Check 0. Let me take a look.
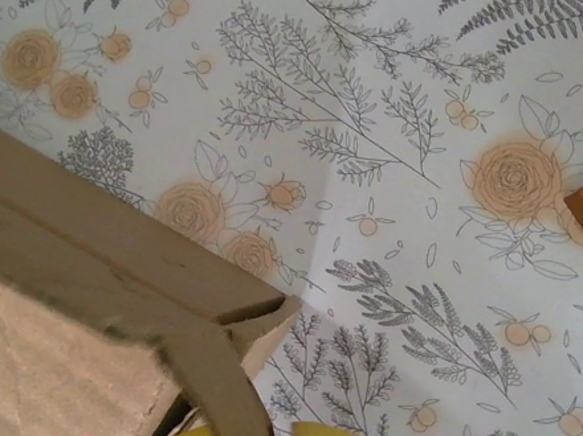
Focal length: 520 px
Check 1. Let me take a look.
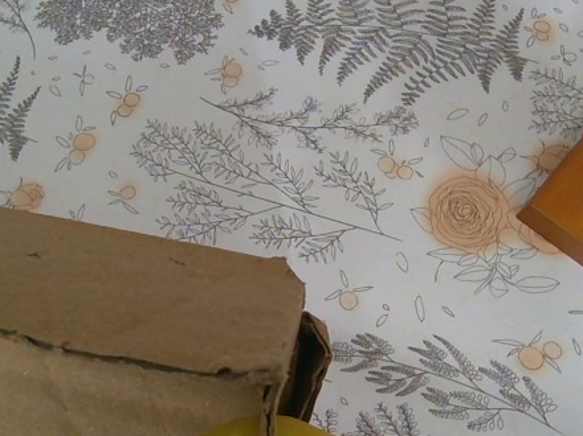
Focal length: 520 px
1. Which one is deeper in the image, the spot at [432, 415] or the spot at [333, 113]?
spot at [333, 113]
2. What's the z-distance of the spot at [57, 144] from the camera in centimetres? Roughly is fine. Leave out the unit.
29
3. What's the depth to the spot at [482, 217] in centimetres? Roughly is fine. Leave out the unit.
27
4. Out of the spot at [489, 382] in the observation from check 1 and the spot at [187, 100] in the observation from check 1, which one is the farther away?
spot at [187, 100] in the observation from check 1
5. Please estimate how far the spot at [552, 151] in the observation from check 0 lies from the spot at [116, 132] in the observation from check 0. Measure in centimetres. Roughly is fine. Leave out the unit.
24
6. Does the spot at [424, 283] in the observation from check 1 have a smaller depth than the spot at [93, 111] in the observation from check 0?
Yes.
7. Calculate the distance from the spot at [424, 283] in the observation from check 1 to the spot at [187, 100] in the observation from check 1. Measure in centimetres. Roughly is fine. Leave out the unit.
17
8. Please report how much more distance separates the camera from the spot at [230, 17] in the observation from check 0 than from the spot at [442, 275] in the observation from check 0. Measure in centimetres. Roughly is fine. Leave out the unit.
4
